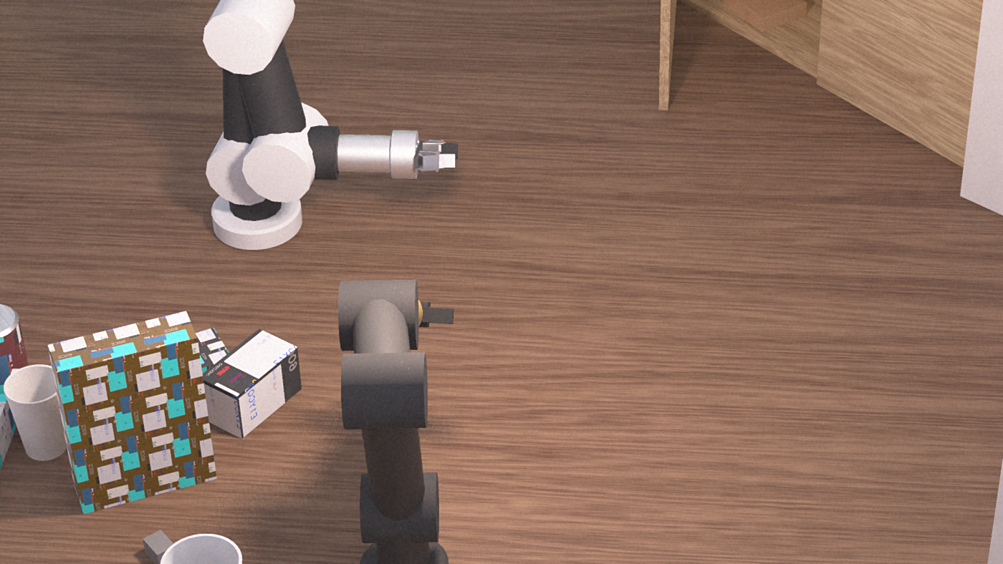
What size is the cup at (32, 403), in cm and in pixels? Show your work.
Actual size ≈ 12.2 cm
Endpoints: (25, 366), (43, 460)
Size in pixels = sqrt((43 - 25)^2 + (460 - 366)^2) = 96 px
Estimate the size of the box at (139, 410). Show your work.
Actual size ≈ 17.5 cm
Endpoints: (64, 429), (205, 395)
Size in pixels = sqrt((205 - 64)^2 + (429 - 395)^2) = 145 px
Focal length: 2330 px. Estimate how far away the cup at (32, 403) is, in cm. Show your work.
Distance from the camera = focal length * actual size / size in pixels = 2330 * 12.2 / 96 = 296.1 cm
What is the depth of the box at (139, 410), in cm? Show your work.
Distance from the camera = focal length * actual size / size in pixels = 2330 * 17.5 / 145 = 281.2 cm
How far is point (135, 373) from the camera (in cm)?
279.4
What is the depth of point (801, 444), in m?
2.96
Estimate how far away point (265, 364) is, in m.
3.00
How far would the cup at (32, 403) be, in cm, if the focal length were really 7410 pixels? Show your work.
Distance from the camera = focal length * actual size / size in pixels = 7410 * 12.2 / 96 = 941.7 cm
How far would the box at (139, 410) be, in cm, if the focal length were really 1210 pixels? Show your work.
Distance from the camera = focal length * actual size / size in pixels = 1210 * 17.5 / 145 = 146.0 cm
